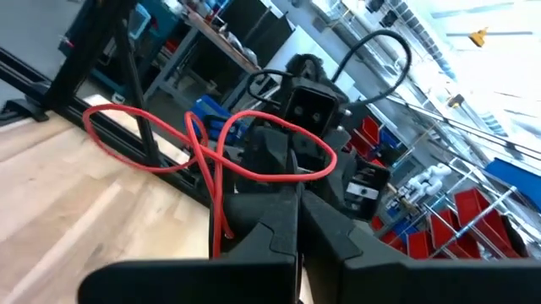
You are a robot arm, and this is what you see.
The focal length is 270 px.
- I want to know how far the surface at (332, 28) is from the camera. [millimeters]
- 4711 millimeters
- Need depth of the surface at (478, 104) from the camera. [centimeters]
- 443.3 centimeters
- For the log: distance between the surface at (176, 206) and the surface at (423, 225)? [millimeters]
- 3114 millimeters
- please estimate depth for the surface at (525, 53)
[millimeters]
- 3283 millimeters
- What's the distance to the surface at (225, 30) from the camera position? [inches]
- 95.1 inches
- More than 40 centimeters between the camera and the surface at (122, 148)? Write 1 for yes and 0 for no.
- 1
